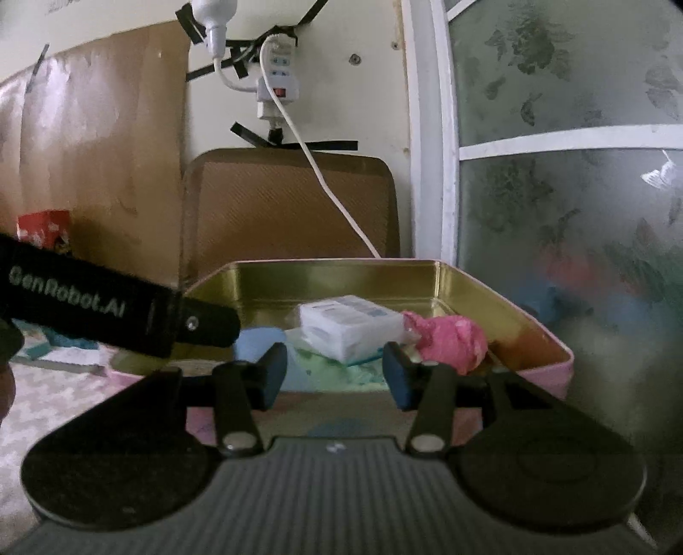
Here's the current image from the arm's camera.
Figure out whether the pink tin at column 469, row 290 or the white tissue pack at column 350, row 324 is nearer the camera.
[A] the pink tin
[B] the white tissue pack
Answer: B
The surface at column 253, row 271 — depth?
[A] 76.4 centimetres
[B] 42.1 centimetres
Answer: B
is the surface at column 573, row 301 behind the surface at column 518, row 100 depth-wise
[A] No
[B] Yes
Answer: A
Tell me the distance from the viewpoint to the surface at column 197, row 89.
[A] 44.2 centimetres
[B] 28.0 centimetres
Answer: A
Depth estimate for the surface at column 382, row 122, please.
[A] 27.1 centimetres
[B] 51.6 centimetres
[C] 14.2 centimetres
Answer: B
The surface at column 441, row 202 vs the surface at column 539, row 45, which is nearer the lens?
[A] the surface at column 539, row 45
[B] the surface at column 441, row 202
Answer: A
